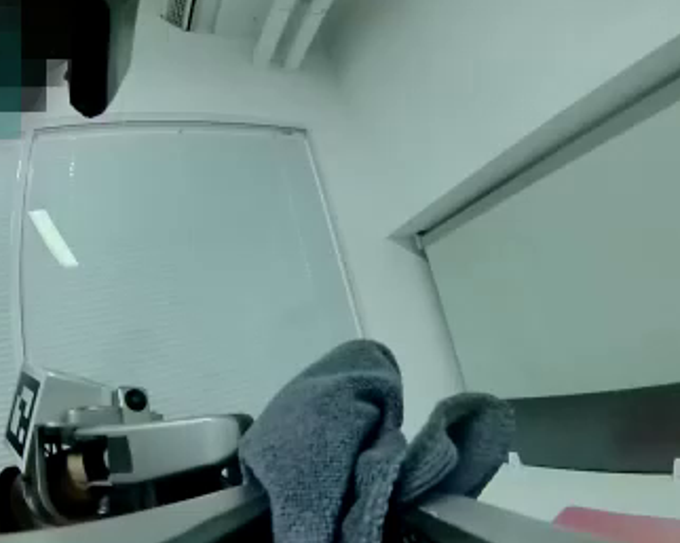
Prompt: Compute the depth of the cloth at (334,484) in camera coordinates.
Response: 7.7 cm

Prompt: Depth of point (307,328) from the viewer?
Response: 113.2 cm

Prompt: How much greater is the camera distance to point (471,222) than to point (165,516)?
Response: 113.0 cm

